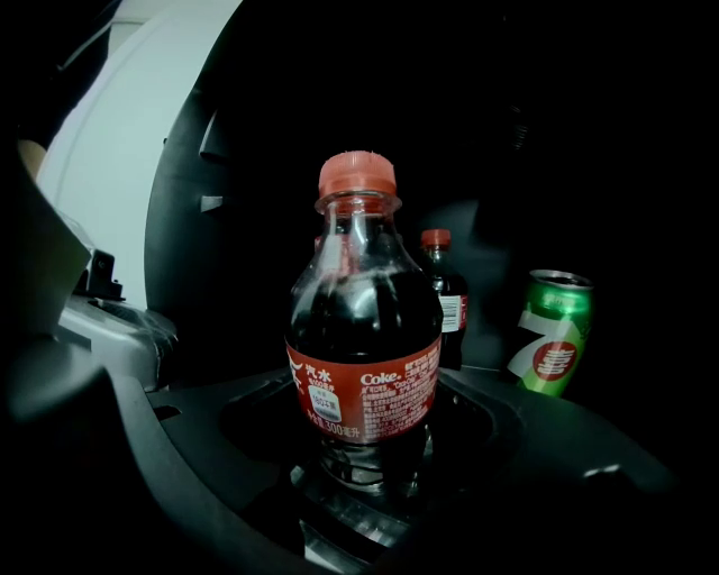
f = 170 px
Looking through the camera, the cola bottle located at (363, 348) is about 49 millimetres away.
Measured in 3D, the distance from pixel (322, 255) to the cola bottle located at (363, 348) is 36 millimetres.
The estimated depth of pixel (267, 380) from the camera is 62 millimetres.
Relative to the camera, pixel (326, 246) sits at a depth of 63 millimetres.
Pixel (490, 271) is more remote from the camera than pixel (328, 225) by 134 millimetres.
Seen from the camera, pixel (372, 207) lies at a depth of 61 millimetres.
